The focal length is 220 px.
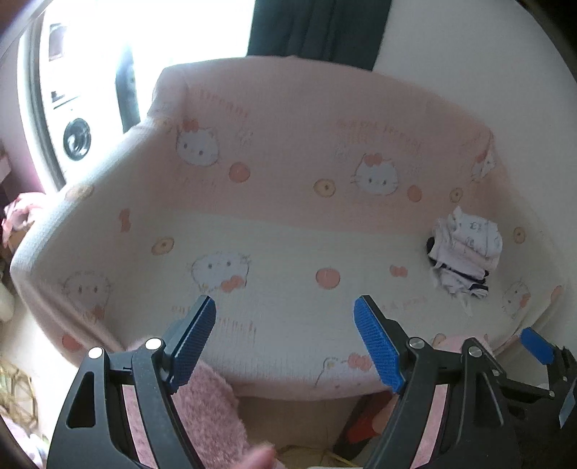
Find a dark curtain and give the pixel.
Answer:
[317, 32]

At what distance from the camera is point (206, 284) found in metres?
0.439

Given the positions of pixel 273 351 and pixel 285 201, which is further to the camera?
pixel 285 201

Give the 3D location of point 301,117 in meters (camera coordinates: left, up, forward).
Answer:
(-0.044, 0.351, 0.559)

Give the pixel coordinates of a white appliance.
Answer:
[75, 137]

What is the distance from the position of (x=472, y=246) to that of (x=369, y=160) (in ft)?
1.308

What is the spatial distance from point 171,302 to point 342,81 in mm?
706

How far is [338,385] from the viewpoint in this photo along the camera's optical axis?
0.329 m

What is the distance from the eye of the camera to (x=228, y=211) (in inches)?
23.56

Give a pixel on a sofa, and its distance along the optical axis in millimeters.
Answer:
[288, 252], 519 millimeters

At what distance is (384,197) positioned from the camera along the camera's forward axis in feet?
2.173

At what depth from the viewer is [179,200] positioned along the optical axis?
1.937 ft

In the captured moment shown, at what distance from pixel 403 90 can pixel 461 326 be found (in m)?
0.686

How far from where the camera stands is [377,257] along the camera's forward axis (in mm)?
533

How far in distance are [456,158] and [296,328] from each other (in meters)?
0.777

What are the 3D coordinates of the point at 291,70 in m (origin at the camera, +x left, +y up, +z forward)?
(-0.016, 0.474, 0.483)

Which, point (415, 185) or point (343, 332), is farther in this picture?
point (415, 185)

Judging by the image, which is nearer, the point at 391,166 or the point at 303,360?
the point at 303,360

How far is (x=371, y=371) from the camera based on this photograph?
334 millimetres

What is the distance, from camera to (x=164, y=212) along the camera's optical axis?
1.808 ft
